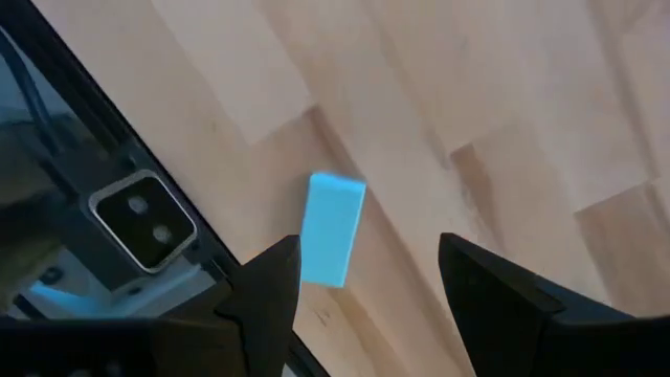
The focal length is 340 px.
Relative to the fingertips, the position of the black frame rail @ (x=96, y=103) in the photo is higher.
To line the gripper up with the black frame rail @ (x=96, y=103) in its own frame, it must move 3.6cm up.
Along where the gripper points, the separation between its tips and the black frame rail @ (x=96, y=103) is 8.7cm.
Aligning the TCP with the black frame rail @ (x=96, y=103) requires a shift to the left.
